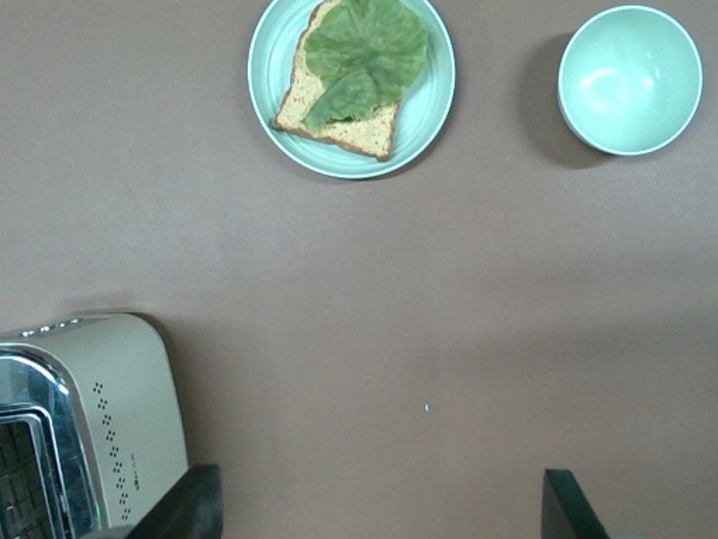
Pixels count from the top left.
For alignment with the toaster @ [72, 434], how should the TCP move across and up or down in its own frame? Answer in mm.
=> 243 millimeters left, then 61 millimeters down
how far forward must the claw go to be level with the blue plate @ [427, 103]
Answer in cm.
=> roughly 39.4 centimeters
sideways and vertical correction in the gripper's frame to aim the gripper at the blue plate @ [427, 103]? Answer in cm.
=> 2.0 centimeters right, then 21.6 centimeters up
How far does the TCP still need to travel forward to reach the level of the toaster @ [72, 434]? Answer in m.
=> roughly 0.227 meters
